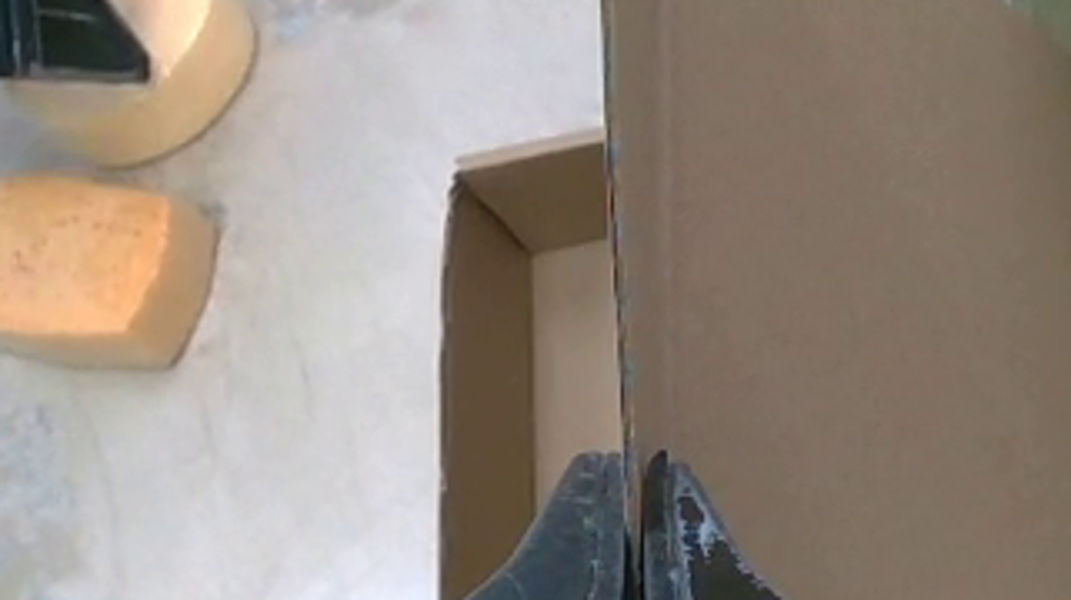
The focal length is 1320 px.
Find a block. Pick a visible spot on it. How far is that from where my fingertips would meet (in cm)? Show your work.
Where the fingertips would meet: pixel (637, 481), depth: about 14.9 cm
Block: pixel (78, 271), depth: about 52.0 cm
Forward = object depth - fingertip depth = 52.0 - 14.9 = 37.1 cm
Right of the fingertips: about -22.6 cm
Down from the fingertips: about -3.9 cm
Total distance = sqrt(forward^2 + right^2 + down^2) = sqrt(37.1^2 + (-22.6)^2 + (-3.9)^2) = 43.6 cm
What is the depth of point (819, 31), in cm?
21.1
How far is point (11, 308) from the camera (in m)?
0.520
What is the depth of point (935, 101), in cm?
24.9
